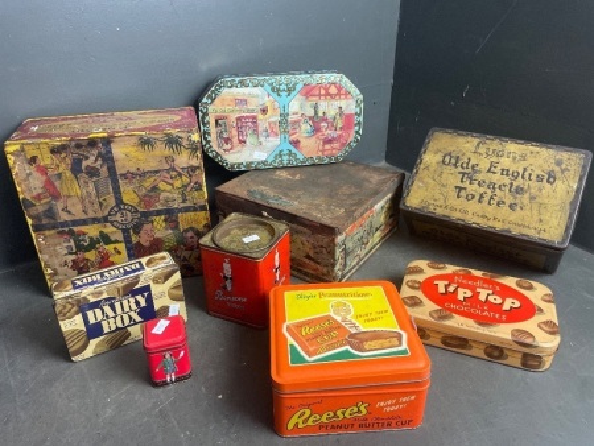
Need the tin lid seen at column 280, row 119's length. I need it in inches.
8.1 inches

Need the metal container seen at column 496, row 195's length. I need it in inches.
8.0 inches

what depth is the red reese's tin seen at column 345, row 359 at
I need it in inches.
26.1 inches

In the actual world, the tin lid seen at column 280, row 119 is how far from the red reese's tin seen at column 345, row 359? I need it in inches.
14.6 inches

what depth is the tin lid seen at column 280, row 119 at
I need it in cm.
92.3 centimetres

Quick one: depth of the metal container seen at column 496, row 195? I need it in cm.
85.2 centimetres

